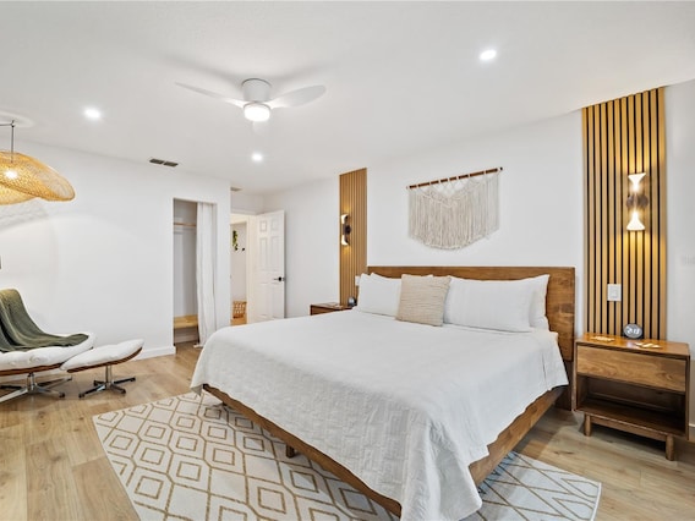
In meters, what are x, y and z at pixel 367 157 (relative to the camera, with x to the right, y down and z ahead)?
(0.24, -1.29, 4.37)

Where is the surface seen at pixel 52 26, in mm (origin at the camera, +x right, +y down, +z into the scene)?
(-1653, -1308, 1879)

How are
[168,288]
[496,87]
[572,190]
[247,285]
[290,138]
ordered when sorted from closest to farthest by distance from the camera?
[496,87]
[572,190]
[290,138]
[168,288]
[247,285]

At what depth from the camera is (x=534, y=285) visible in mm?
3102

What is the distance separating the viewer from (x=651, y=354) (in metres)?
2.37

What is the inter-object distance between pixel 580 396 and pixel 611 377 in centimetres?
36

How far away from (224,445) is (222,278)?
3.34 meters

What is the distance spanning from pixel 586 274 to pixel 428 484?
8.14ft

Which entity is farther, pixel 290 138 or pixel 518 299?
pixel 290 138

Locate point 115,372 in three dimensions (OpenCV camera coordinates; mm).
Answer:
(-2673, 1287, 3901)

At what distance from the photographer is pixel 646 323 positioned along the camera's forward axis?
278cm

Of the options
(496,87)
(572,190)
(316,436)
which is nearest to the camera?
(316,436)

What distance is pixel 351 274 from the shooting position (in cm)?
499

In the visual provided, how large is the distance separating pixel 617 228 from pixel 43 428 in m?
4.72

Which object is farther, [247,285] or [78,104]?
[247,285]

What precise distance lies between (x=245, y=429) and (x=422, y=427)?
1671 mm

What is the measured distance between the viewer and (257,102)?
243 centimetres

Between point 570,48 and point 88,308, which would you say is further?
point 88,308

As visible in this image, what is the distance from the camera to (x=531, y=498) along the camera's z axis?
6.25 feet

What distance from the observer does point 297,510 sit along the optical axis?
1.76m

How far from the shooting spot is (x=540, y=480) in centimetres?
207

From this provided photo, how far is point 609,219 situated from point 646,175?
39 cm

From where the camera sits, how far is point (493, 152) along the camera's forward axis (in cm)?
361
